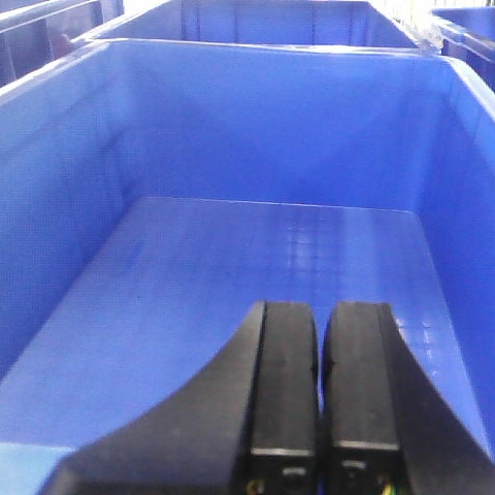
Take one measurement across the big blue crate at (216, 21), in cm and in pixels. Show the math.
True span ≈ 36.6 cm
Endpoints: (116, 20), (396, 24)
Span in the image = √((396 − 116)² + (24 − 20)²) = 280 px
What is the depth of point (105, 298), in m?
0.391
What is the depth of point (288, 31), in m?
0.924
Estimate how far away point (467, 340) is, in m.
0.346
